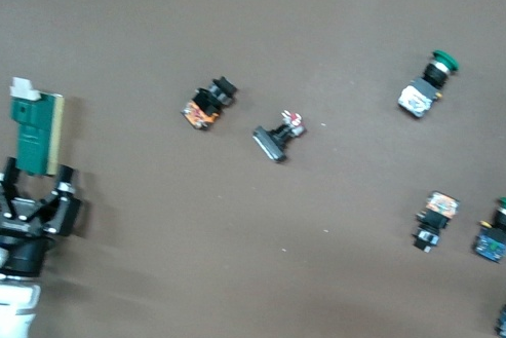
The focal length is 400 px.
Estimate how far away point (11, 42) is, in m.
0.608
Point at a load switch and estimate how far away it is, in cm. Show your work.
Pixel: (36, 137)
Endpoints: (36, 89), (36, 175)
Size in the image = 175 − 89 = 86 px
Real size ≈ 12.6 cm
Distance from the camera = focal length × real size ÷ size in the image = 400 × 12.6 ÷ 86 = 58.6 cm
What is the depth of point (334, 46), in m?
0.529
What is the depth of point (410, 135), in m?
0.528
